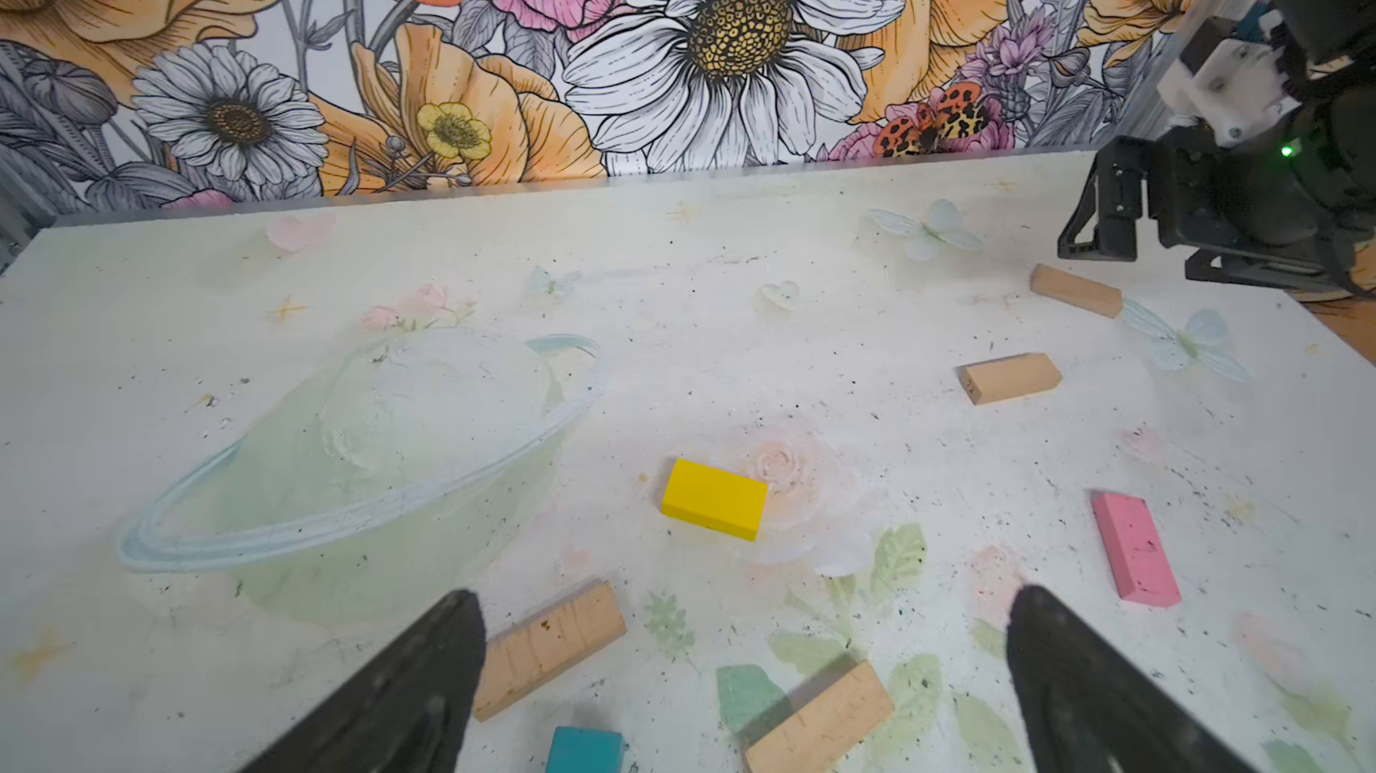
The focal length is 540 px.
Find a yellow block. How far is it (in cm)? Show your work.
Pixel: (713, 499)
Edge pixels: (667, 485), (763, 513)
Apparent span = sqrt((763 - 667)^2 + (513 - 485)^2) = 100 px
Actual span ≈ 6.1 cm
Depth = focal length * actual span / apparent span = 540 * 6.1 / 100 = 32.9 cm
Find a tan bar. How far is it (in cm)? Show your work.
Pixel: (549, 647)
Edge pixels: (523, 619), (558, 675)
Apparent span = sqrt((558 - 523)^2 + (675 - 619)^2) = 66 px
Actual span ≈ 3.2 cm
Depth = focal length * actual span / apparent span = 540 * 3.2 / 66 = 26.2 cm
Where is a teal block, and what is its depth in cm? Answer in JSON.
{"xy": [579, 767], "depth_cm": 23.2}
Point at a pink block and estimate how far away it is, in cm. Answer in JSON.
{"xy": [1135, 550], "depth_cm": 33.6}
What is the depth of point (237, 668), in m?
0.267
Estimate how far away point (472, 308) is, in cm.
43.1
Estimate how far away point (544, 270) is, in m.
0.468
